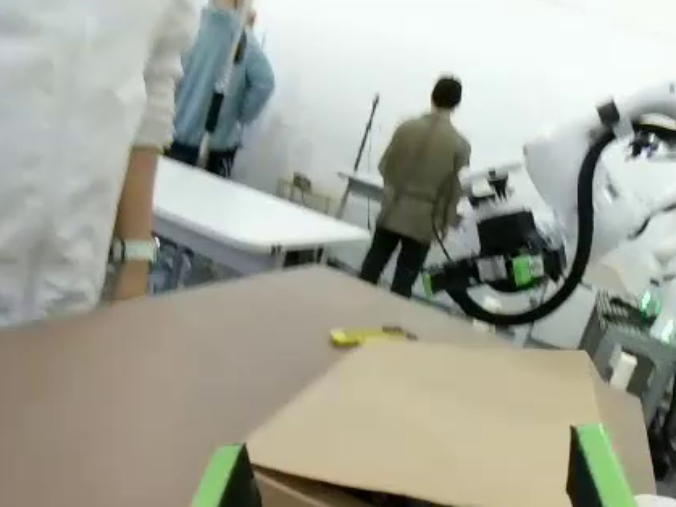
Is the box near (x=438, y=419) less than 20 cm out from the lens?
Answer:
no
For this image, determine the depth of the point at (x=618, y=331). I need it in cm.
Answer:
about 219.9 cm
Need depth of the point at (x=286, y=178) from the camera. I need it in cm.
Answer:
about 482.3 cm
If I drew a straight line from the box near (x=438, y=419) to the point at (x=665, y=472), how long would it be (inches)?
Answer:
about 103.0 in
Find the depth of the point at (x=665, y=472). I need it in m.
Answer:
about 2.304 m
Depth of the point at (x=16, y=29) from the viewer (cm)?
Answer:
about 42.3 cm
